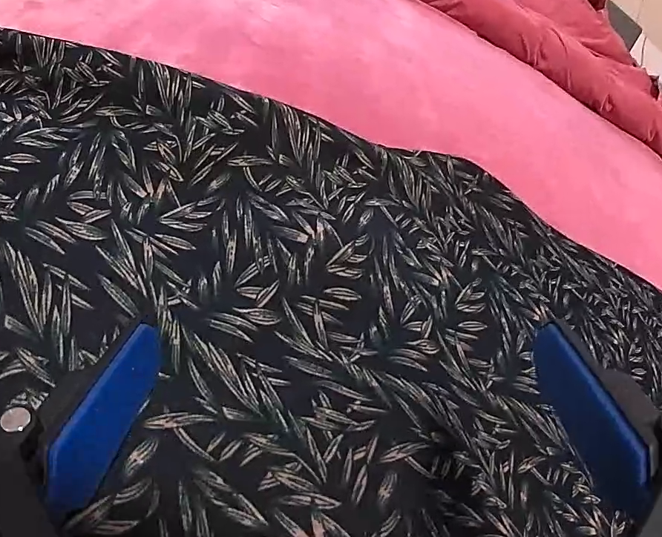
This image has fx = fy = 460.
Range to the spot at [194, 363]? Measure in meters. 0.118 meters.
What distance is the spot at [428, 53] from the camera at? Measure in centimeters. 51.2 centimeters.
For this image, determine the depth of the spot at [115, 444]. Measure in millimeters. 83 millimeters.
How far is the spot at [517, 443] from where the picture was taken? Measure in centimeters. 15.0 centimeters.
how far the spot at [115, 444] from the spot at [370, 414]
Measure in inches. 2.9 inches.
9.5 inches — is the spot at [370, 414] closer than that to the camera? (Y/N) Y.
